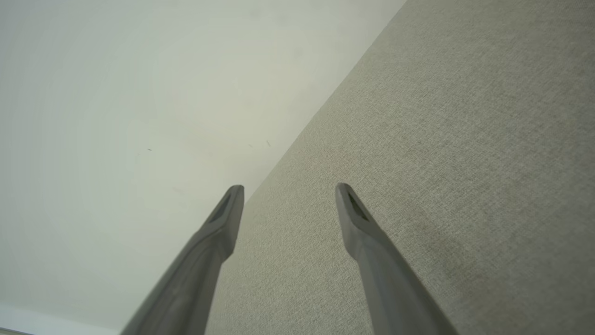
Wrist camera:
> Need to know the nearer one: the spot at (498, 68) or the spot at (519, 255).
spot at (519, 255)
> How far does the spot at (159, 220) lie from the point of view of this shot? In millimetres, please. Leave out the unit.
724
> Which is nearer to us in this shot, the spot at (381, 46) or the spot at (538, 13)?
spot at (538, 13)
> Tell me how far into the scene the spot at (128, 94) sits, measured from the camera. In millimetres, please. Leave out the unit.
528
> Tell me how far into the scene the spot at (240, 104) sits, measured from the camera. In millimetres, please. Leave out the unit.
569
